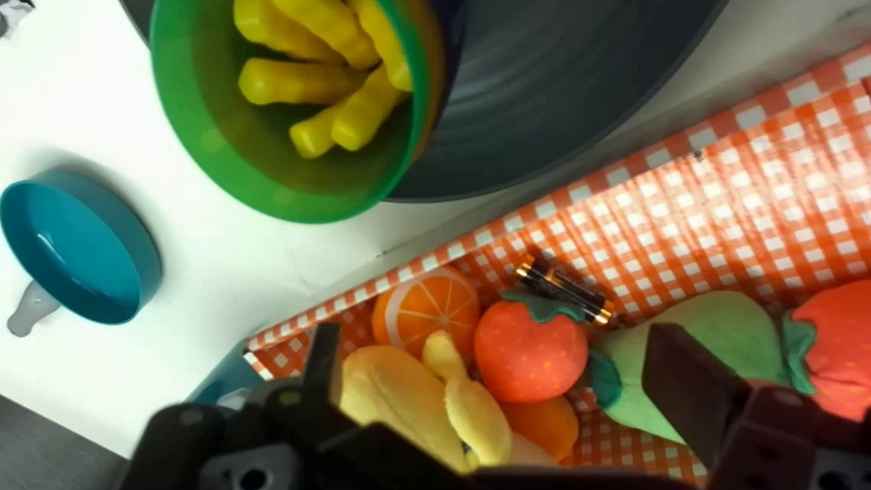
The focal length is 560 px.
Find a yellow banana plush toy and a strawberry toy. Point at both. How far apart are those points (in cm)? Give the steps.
Yellow banana plush toy: at (396, 384), depth ~ 24.0 cm
Strawberry toy: at (530, 350), depth ~ 24.8 cm
Difference across the image ~ 6.1 cm
Depth difference = 24.8 - 24.0 = 0.8 cm
Total distance = sqrt(difference across the image**2 + depth difference**2) = sqrt(6.1**2 + 0.8**2) = 6.2 cm
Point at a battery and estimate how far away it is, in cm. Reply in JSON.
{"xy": [564, 289], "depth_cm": 26.5}
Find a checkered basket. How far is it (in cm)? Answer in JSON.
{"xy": [718, 176], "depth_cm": 22.5}
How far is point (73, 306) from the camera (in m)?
0.41
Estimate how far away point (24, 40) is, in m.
0.32
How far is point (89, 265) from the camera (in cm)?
40.2
